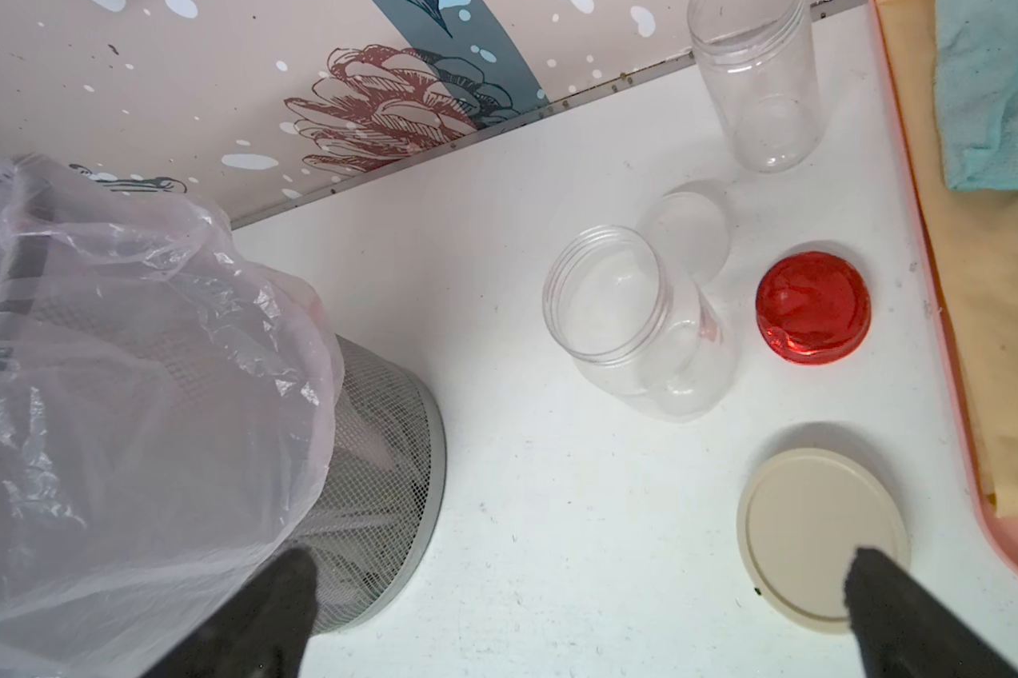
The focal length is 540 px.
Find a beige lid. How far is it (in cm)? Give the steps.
Location: (816, 509)
Edges: (761, 593), (873, 475)
Apparent span = √((873 − 761)² + (593 − 475)²) = 163 px
Physical span ≈ 8.0 cm
Distance = focal length × physical span / apparent span = 540 × 8.0 / 163 = 26.5 cm
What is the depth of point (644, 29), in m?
0.47
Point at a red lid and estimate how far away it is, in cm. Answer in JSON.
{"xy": [810, 300], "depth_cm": 31.9}
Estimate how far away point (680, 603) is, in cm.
30.2
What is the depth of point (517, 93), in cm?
53.1
